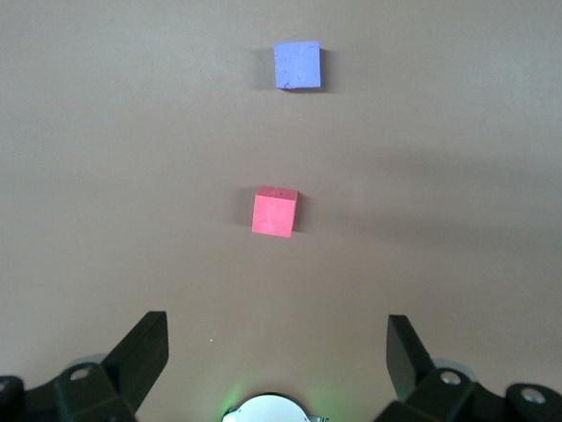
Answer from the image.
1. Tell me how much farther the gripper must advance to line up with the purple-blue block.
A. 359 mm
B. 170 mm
A
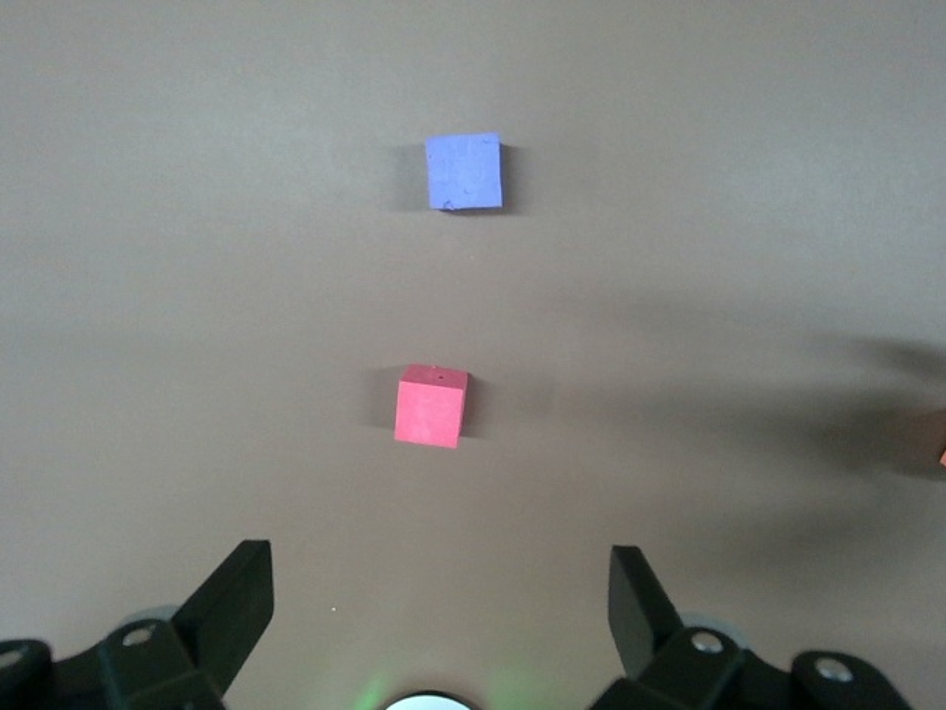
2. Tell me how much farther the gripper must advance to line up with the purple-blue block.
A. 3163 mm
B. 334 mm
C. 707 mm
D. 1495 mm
B
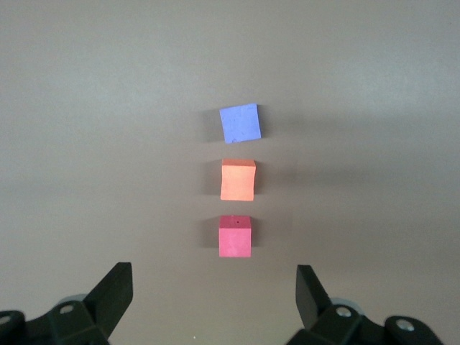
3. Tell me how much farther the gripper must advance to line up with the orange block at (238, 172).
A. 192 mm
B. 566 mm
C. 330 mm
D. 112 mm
C
